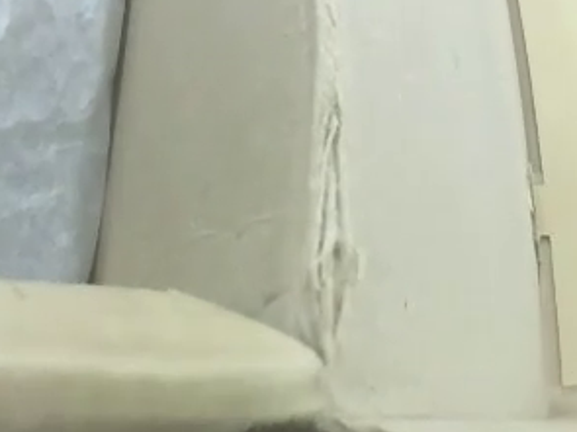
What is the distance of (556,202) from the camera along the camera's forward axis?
26.2cm

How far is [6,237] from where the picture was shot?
0.367 feet

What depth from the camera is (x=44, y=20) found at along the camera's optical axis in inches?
4.50

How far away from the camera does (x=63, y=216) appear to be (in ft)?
0.408

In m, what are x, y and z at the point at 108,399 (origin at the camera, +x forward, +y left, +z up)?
(0.055, 0.015, -0.015)

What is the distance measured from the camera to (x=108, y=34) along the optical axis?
135mm

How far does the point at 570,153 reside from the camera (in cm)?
26.4

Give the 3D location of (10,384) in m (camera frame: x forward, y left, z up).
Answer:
(0.052, 0.022, -0.013)

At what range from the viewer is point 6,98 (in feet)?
0.353

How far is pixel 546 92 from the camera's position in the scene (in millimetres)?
274

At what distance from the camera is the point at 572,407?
0.778 feet
